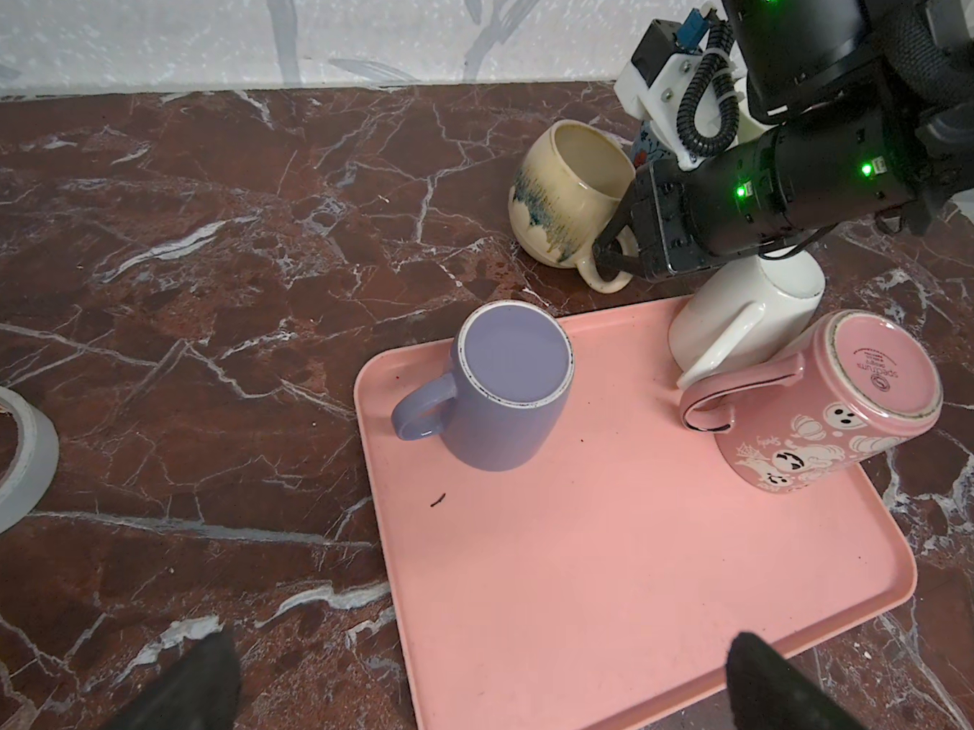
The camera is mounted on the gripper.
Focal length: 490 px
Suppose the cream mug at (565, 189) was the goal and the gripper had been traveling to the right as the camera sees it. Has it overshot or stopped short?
stopped short
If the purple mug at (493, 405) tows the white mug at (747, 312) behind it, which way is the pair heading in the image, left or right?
left
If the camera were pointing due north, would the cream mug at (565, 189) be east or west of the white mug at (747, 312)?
west
